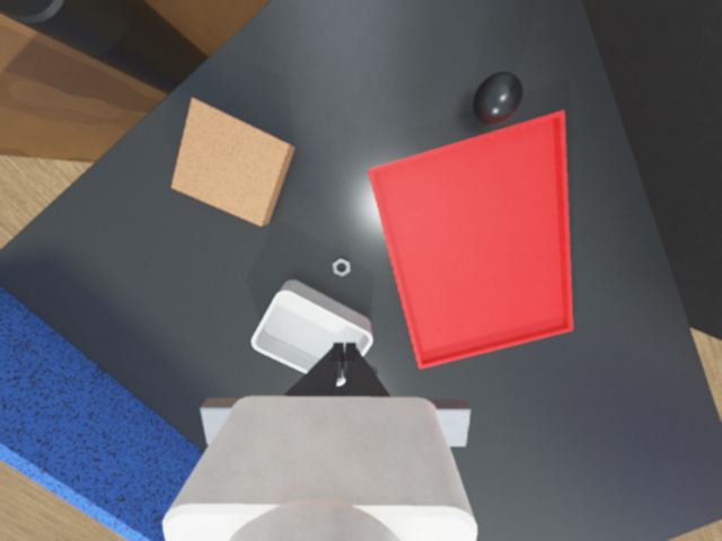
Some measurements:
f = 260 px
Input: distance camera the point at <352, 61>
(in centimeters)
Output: 26.1cm
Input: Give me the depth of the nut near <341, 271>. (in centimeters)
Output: 32.2cm
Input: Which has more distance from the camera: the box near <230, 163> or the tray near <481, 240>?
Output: The tray
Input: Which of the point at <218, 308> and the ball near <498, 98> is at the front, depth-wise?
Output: The ball near <498, 98>
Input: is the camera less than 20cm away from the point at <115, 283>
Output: No
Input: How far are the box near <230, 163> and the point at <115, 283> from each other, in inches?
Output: 8.7in
